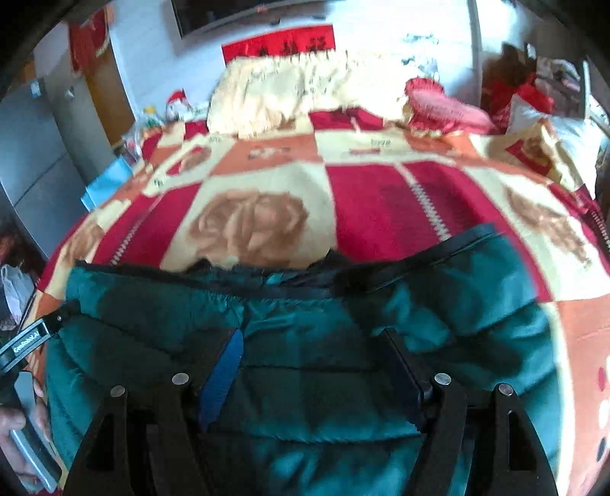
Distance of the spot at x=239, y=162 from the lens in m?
0.501 meters.
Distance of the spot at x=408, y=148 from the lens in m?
0.538 meters.
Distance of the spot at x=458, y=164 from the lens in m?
0.354 meters.
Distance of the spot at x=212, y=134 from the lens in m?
0.676 meters.
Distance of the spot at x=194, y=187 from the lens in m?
0.441 meters.
